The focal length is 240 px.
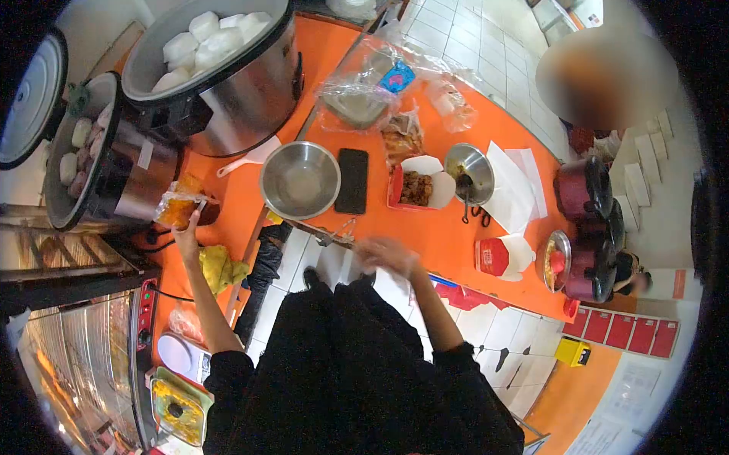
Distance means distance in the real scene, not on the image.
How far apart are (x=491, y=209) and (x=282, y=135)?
647 mm

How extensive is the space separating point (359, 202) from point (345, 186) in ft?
0.165

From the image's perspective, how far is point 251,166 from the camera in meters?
0.509

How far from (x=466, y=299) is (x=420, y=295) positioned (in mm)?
879

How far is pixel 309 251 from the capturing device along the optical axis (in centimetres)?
134.9

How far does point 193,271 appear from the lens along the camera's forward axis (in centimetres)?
37.3

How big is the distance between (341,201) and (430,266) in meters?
0.284

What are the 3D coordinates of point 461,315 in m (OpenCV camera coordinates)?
(0.690, 0.619, 1.473)

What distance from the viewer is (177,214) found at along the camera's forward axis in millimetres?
387

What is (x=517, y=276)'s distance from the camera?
0.513 m

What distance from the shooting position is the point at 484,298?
3.716 feet

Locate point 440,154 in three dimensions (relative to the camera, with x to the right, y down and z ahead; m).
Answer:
(0.212, -0.203, 0.607)

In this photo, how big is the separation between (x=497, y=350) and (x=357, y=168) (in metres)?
1.950

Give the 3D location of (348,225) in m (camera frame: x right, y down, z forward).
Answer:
(-0.038, -0.004, 0.562)

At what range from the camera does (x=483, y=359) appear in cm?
155.6

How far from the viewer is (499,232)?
661 millimetres

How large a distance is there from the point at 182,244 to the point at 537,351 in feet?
9.568

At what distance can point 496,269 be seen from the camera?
1.748 ft
